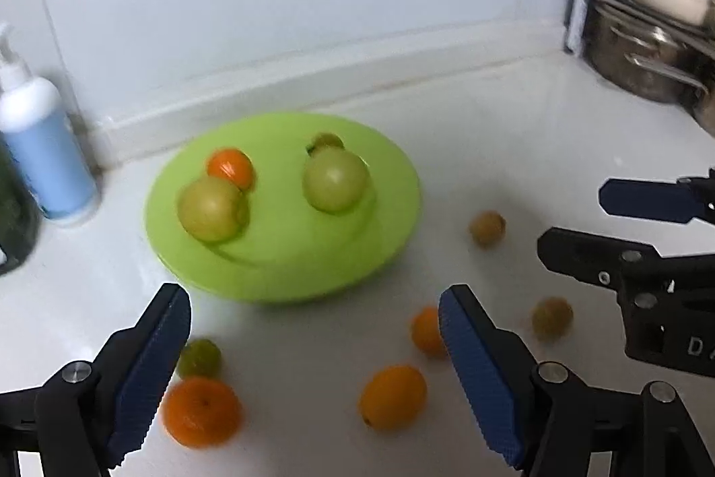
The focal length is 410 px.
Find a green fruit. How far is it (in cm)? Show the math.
Position in the image: (336, 176)
Edges: (319, 209), (348, 151)
Size in pixels = sqrt((348 - 319)^2 + (209 - 151)^2) = 65 px
Real size ≈ 4.8 cm
Distance from the camera = focal length * real size / size in pixels = 410 * 4.8 / 65 = 30.3 cm
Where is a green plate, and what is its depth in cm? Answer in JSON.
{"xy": [294, 252], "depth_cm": 29.6}
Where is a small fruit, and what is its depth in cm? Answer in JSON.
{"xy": [201, 409], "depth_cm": 17.8}
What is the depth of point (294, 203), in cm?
33.5
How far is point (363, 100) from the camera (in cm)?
47.1
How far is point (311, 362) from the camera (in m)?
0.234
